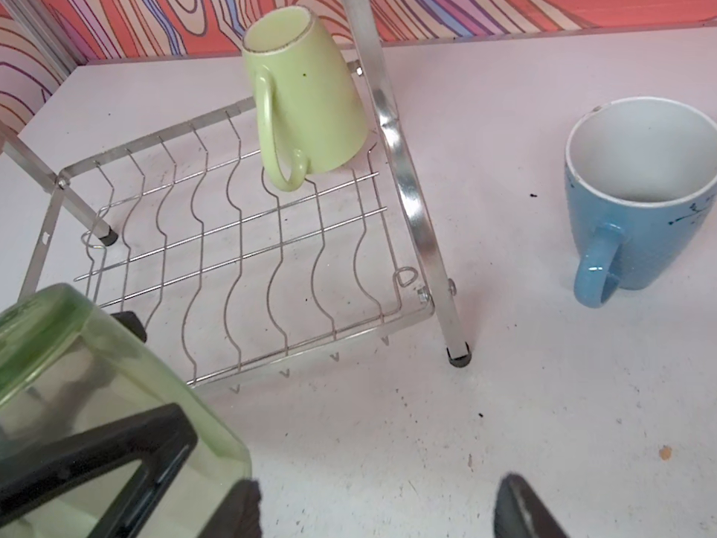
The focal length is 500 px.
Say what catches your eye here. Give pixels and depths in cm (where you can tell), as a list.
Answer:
- blue mug (642, 191)
- pale-green mug (302, 106): 35.9 cm
- clear green cup (47, 392)

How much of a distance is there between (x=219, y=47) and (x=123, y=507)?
0.682m

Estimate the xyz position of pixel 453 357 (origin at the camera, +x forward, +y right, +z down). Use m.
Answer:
(0.344, 0.064, 0.055)

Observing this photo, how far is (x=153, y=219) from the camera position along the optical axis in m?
0.524

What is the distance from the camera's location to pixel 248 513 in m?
0.089

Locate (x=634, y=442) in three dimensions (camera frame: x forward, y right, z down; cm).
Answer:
(29.8, 16.2, 9.3)

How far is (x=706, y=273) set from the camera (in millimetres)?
334

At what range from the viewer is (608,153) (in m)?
0.317

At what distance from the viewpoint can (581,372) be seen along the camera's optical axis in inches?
12.83

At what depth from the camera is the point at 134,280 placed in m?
0.484

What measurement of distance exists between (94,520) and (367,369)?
238mm

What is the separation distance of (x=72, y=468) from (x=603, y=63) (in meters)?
0.510

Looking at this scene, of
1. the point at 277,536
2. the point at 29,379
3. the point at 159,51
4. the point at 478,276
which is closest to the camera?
the point at 29,379

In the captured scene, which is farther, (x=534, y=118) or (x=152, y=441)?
(x=534, y=118)

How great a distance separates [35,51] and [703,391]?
937mm

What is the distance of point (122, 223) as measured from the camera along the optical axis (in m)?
0.534

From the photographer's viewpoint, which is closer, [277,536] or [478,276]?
[277,536]

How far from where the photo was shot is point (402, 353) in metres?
0.368
